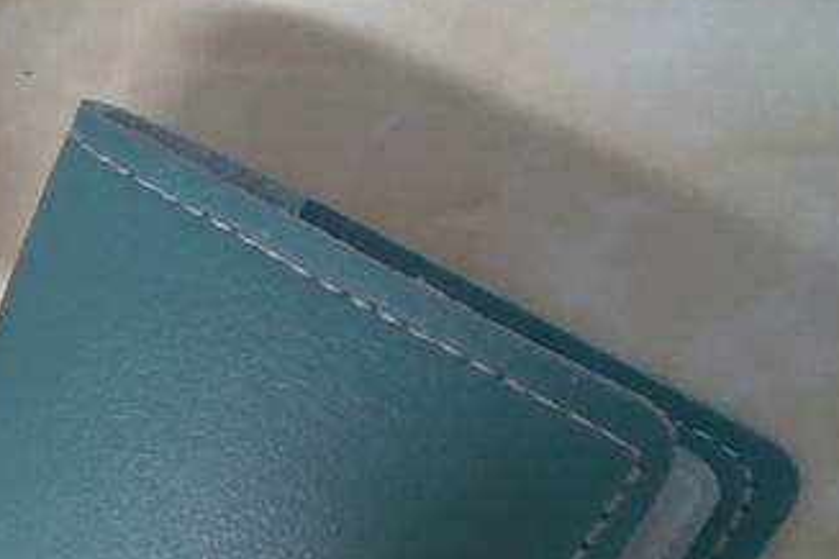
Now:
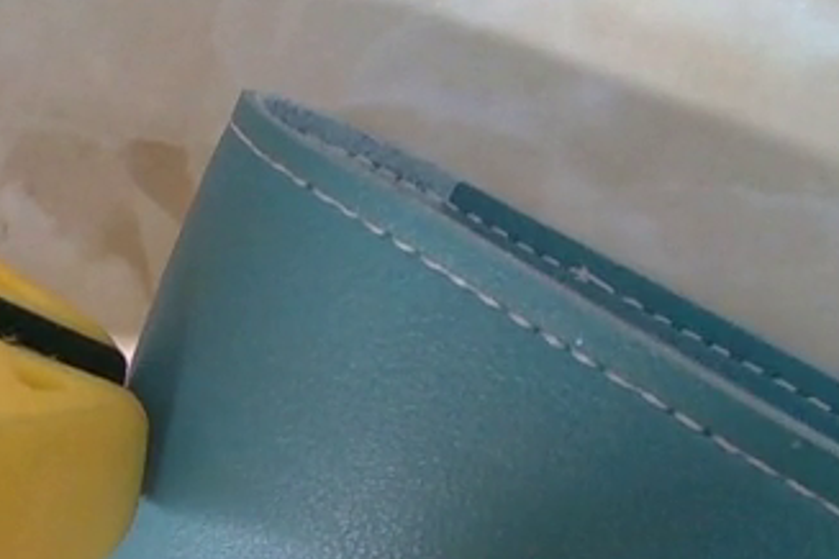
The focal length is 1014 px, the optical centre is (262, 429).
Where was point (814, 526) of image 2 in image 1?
moved
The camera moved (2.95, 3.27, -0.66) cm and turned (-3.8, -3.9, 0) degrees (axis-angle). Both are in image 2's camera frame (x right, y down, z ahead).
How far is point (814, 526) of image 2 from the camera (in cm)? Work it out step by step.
Match in image 1: it moved, so can't triangulate
Depth ≈ 7.3 cm
